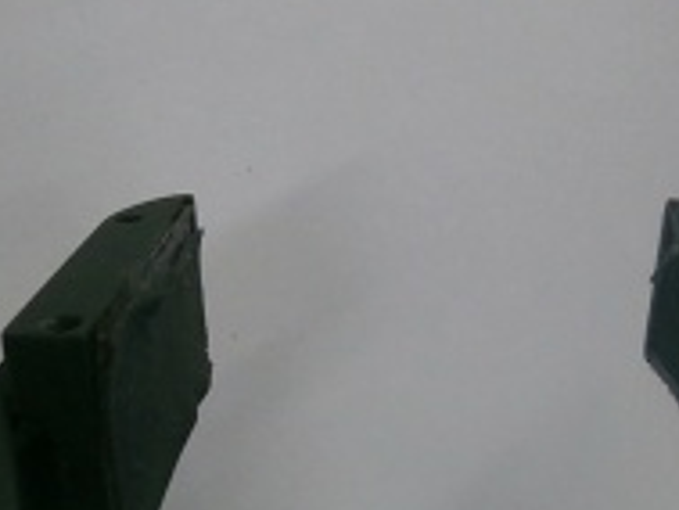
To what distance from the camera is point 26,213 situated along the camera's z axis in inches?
6.04

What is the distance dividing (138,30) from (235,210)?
49mm

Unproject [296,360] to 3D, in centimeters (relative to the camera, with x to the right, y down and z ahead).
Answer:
(-0.9, 2.2, 16.1)

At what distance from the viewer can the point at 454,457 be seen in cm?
16.4

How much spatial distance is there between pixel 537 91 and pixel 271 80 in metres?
0.083

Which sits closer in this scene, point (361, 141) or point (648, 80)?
point (361, 141)

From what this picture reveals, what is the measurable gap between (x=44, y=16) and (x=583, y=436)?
15.4 cm

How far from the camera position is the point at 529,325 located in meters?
0.188

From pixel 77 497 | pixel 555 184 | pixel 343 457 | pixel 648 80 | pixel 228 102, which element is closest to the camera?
pixel 77 497

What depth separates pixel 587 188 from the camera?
0.712ft

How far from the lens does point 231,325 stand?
15.9cm

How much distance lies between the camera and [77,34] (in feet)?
0.577

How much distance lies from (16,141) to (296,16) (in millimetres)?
80

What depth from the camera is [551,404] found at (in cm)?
18.0

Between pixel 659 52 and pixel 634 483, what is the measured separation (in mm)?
152

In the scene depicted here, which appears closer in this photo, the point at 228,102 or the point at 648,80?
the point at 228,102

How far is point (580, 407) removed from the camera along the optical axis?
0.183 meters

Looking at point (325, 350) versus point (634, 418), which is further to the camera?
point (634, 418)

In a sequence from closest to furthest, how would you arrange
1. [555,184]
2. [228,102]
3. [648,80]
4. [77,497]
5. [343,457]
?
[77,497]
[343,457]
[228,102]
[555,184]
[648,80]

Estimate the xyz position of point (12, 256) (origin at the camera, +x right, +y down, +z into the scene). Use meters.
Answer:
(-0.061, 0.000, 0.149)

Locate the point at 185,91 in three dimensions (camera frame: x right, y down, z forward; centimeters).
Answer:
(-3.5, -3.7, 18.0)

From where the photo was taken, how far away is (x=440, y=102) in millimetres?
210

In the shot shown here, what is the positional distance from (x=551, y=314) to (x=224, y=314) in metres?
0.083
